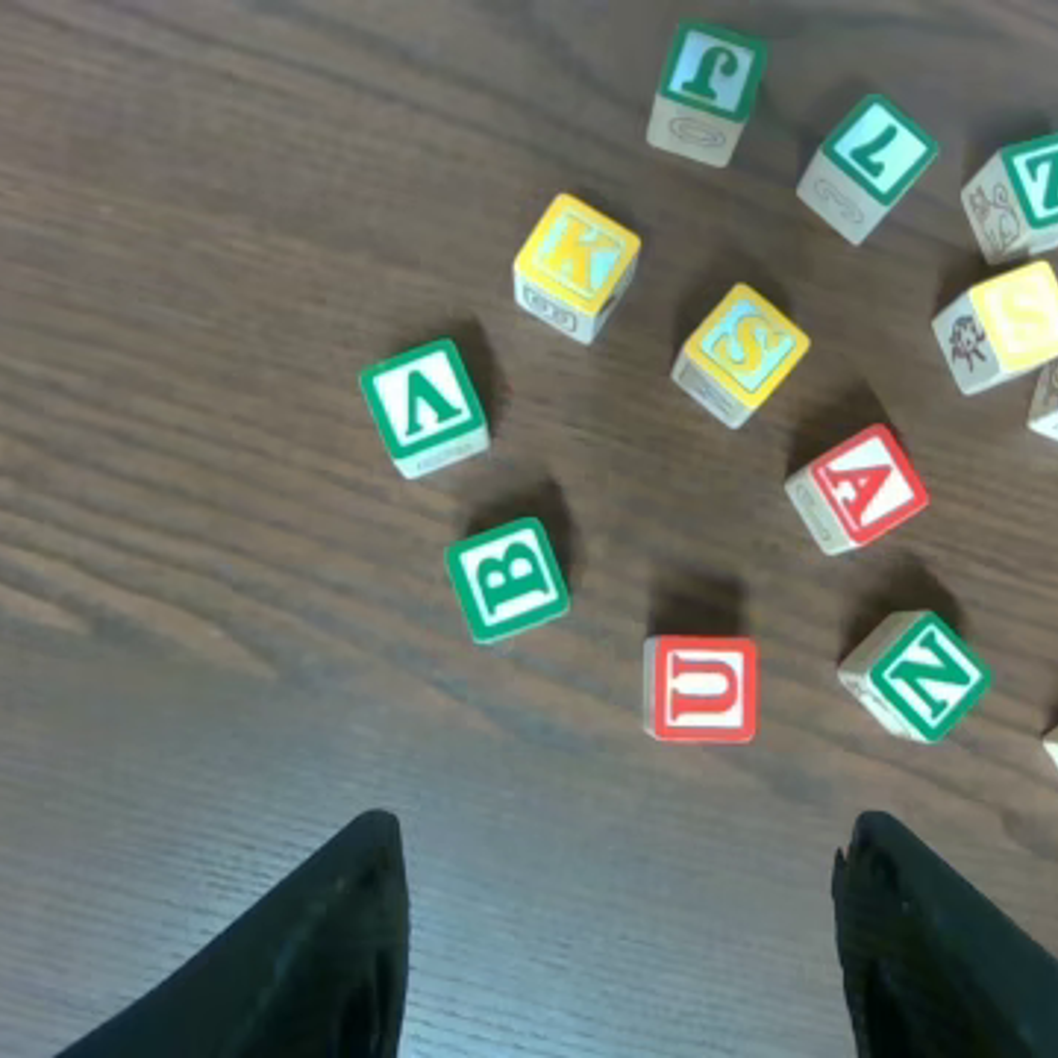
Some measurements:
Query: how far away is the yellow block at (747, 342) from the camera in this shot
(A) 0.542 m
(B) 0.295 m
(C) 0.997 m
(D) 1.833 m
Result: (B)
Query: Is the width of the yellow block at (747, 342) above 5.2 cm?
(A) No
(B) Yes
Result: (A)
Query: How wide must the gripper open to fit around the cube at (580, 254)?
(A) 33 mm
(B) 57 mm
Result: (A)
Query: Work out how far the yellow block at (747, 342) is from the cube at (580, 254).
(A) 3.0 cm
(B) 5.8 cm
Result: (B)
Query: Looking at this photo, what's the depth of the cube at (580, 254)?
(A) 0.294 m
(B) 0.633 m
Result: (A)
